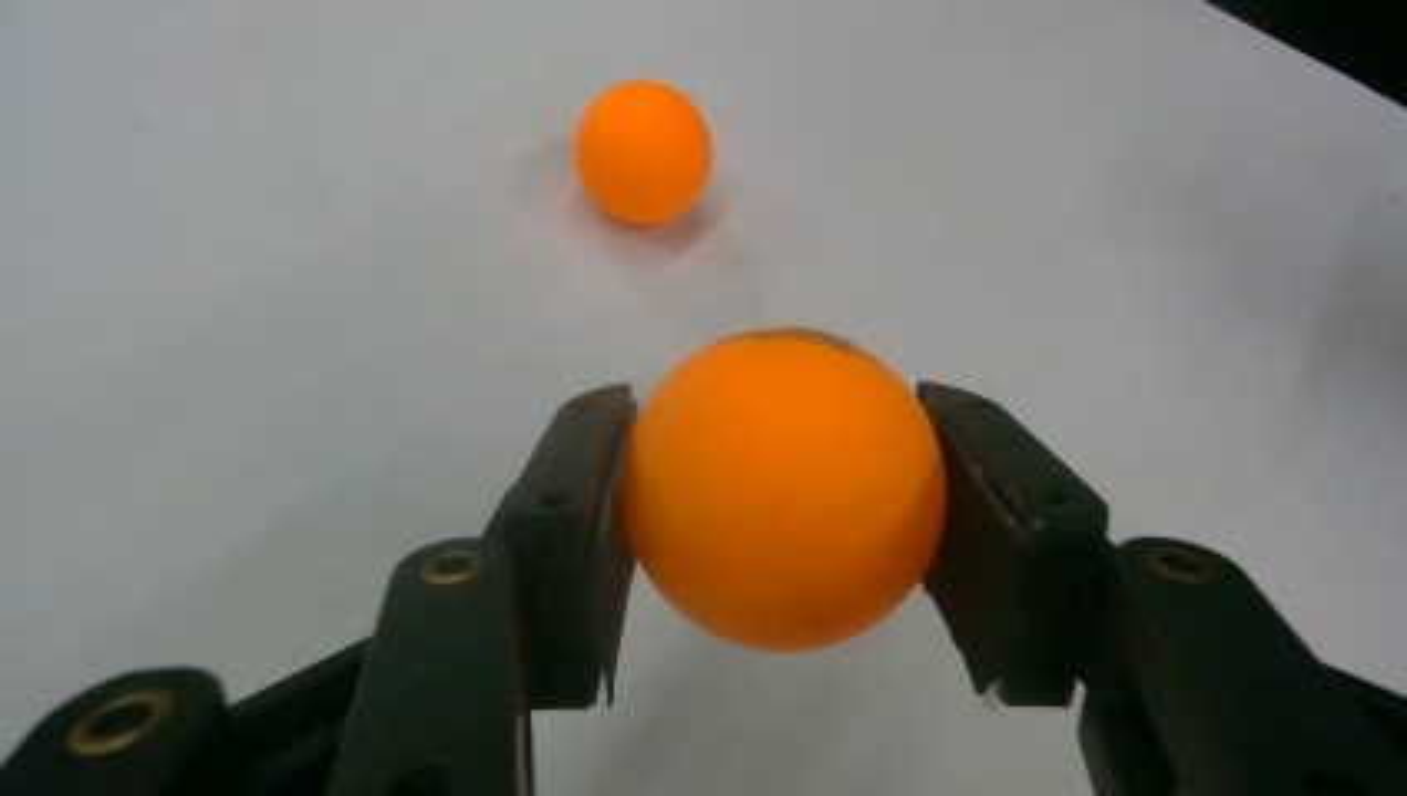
Set the gripper width for the loose ball located at <645, 150>: how wide is it?
Answer:
Around 3.8 cm, I'd say.
Which is farther out, the held ball located at <788, 489> or the loose ball located at <645, 150>?
Answer:
The loose ball sits farther back.
How far is the sheet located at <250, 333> from me, looking through this camera?
Answer:
The depth is 17.9 cm.
What's the as-the-crow-flies distance from the loose ball located at <645, 150> to the held ball located at <788, 489>?
Answer:
I get 15.1 cm.
